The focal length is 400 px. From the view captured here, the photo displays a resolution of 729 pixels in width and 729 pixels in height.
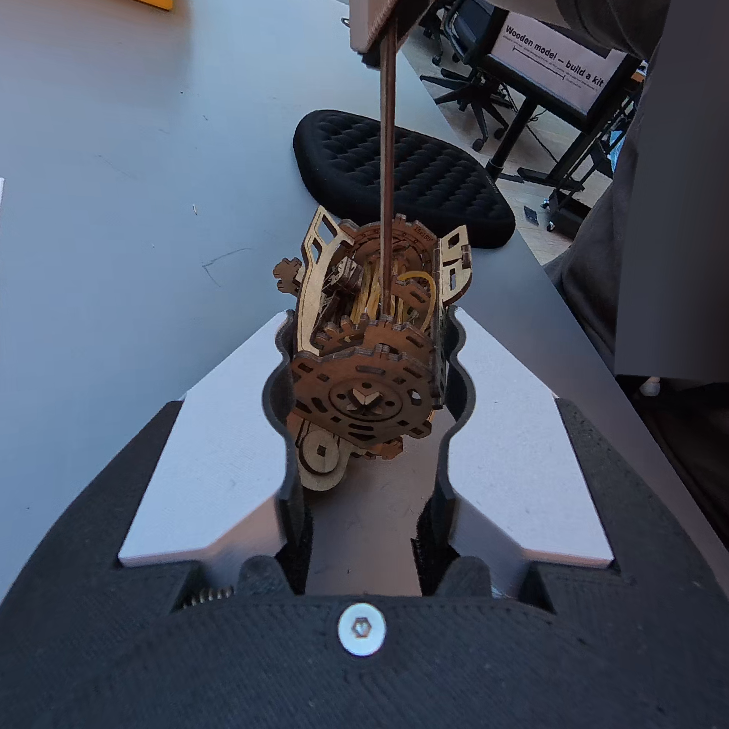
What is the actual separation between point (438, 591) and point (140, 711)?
0.038m

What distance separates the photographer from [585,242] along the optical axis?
32.9cm

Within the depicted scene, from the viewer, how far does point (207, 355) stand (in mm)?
179

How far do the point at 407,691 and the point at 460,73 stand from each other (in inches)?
144.11

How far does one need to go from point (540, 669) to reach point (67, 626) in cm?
6.1

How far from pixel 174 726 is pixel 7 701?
0.075ft

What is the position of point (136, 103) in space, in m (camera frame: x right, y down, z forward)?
(-0.144, -0.168, 0.253)

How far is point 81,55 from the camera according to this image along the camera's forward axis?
0.258 meters

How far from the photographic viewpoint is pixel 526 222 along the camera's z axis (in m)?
2.053

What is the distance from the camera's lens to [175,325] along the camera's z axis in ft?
0.592

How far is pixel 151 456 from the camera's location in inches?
3.17

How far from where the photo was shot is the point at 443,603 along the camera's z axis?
5.4cm

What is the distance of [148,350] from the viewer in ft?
0.557

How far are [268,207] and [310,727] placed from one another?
250mm

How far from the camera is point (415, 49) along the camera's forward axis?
2864mm

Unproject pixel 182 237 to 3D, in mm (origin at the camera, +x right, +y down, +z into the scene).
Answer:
(-94, -68, 209)

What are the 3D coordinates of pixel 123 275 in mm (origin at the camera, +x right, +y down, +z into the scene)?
(-109, -42, 185)
